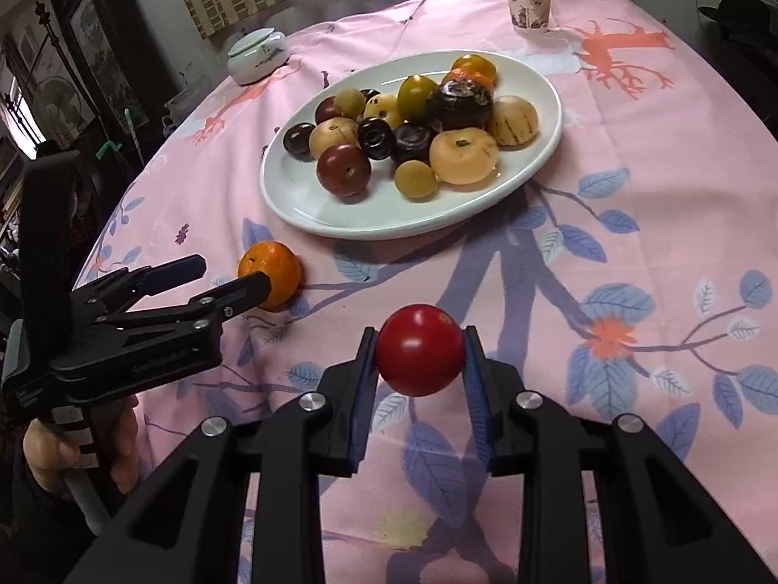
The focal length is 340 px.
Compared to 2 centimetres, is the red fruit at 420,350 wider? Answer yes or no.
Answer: Yes.
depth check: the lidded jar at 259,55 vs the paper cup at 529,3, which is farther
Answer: The lidded jar.
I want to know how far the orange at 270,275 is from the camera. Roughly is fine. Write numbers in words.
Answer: Nineteen centimetres.
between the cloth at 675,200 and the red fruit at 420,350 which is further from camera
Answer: The cloth.
